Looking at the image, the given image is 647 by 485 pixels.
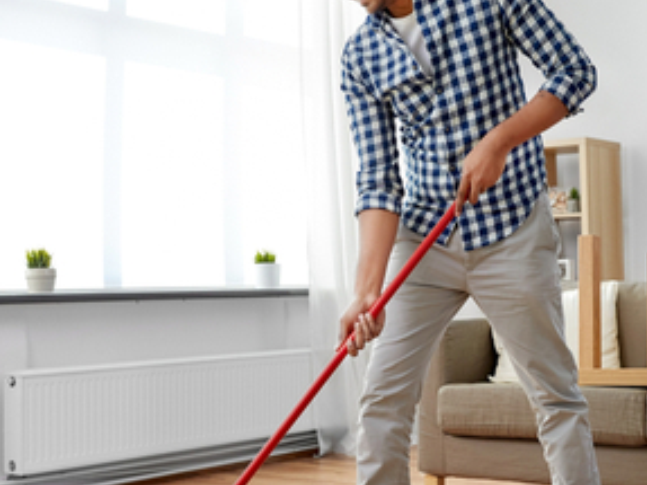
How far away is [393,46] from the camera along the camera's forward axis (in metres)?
2.16

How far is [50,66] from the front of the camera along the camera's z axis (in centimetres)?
404

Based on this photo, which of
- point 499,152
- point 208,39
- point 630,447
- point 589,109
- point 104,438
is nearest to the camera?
point 499,152

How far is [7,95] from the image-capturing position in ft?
12.8

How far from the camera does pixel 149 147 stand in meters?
4.34

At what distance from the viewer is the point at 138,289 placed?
402 cm

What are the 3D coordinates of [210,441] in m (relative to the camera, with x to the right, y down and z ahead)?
(-0.39, 0.69, 4.18)

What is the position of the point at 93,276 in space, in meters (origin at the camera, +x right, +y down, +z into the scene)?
(-0.78, 0.12, 4.13)

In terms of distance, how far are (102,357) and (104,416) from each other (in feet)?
0.74

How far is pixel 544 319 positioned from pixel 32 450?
2036 mm

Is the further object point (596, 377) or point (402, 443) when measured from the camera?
point (596, 377)

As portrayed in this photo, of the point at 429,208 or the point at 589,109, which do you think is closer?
the point at 429,208

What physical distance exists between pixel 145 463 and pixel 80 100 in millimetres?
1249

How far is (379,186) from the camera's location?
2210mm

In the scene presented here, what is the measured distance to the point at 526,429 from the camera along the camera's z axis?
2.93 meters

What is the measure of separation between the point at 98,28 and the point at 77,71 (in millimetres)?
181

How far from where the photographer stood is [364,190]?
2.22m

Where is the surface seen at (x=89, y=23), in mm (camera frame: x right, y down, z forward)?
(-801, -751, 4173)

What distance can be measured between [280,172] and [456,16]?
8.91 ft

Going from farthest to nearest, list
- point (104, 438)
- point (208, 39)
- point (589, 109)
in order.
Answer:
point (589, 109), point (208, 39), point (104, 438)

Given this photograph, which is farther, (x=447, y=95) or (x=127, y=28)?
(x=127, y=28)

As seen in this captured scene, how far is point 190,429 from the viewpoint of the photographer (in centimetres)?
411

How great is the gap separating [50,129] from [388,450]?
88.1 inches
